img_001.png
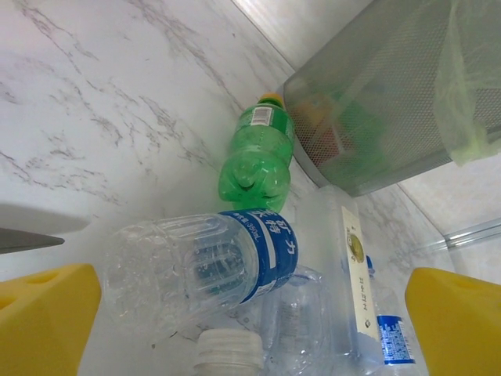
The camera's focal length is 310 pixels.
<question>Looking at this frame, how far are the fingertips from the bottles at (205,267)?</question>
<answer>Roughly 71 mm.</answer>
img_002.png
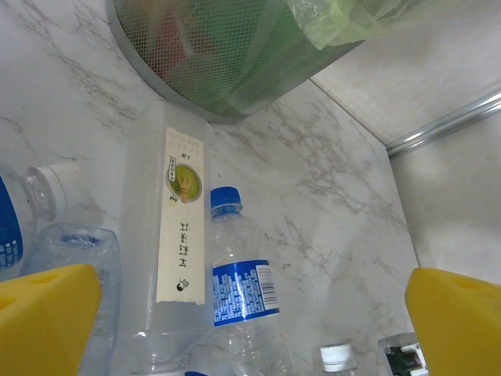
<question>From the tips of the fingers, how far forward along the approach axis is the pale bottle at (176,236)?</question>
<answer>Roughly 87 mm.</answer>
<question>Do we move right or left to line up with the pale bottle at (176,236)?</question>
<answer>Left.</answer>
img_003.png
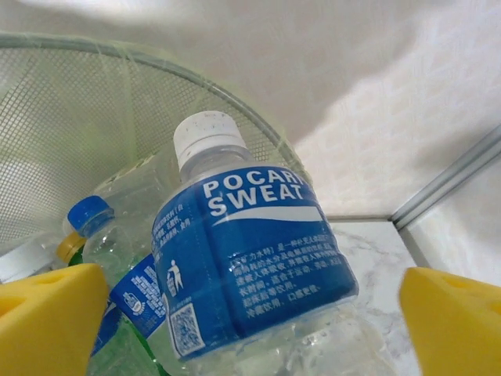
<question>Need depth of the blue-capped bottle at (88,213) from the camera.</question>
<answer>Roughly 229 mm.</answer>
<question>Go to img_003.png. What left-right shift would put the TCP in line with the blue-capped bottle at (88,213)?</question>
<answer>125 mm to the left.</answer>
